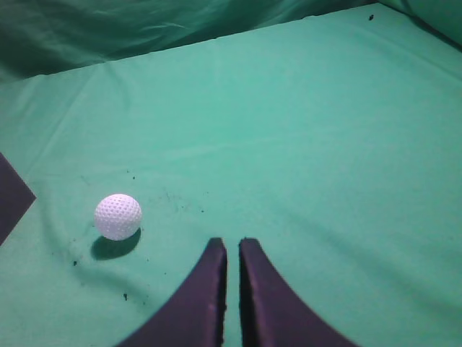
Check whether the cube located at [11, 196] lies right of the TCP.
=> no
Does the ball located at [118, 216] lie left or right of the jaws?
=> left
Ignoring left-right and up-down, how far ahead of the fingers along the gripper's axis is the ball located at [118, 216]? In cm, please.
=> 14.7
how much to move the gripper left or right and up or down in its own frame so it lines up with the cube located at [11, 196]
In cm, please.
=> left by 21.4, then down by 10.7
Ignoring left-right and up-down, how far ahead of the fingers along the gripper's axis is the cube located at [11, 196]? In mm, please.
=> 217
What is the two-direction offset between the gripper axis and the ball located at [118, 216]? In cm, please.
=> left by 8.8, then down by 8.8
